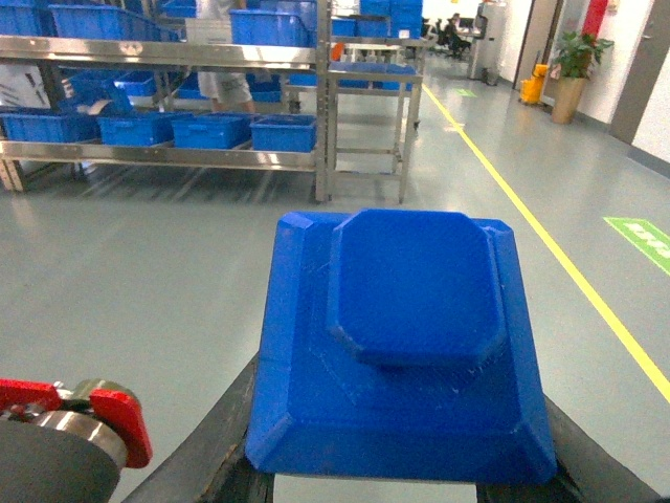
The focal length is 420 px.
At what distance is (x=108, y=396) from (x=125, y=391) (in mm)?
14

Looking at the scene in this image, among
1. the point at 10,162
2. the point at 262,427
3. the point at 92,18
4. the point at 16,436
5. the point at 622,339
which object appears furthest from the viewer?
the point at 10,162

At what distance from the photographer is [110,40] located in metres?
2.081

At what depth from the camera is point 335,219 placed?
0.079m

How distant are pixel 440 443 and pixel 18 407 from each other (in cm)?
42.6

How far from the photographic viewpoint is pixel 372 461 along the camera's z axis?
6.6cm

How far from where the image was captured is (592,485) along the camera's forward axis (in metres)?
0.059

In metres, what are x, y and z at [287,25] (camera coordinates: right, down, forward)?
(-0.285, -1.156, 2.044)

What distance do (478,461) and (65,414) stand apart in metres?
0.393

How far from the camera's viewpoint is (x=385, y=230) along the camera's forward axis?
69 mm

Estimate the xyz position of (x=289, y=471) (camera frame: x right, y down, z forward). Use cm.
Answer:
(-0.9, 3.2, 6.6)

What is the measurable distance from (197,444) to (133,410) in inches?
13.71

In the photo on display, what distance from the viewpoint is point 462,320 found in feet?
0.201

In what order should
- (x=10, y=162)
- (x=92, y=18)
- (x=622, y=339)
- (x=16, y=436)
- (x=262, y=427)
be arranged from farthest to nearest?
(x=10, y=162) → (x=92, y=18) → (x=622, y=339) → (x=16, y=436) → (x=262, y=427)

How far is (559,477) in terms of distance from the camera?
0.205 ft

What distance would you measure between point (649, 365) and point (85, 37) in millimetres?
2862

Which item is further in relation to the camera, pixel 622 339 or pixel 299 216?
pixel 622 339

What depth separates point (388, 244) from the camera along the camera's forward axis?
0.067 metres

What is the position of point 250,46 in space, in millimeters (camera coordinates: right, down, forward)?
(-470, -1071, 2078)

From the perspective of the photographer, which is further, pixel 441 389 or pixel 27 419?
pixel 27 419

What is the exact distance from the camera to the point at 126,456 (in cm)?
37.4

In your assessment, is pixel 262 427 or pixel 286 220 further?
pixel 286 220
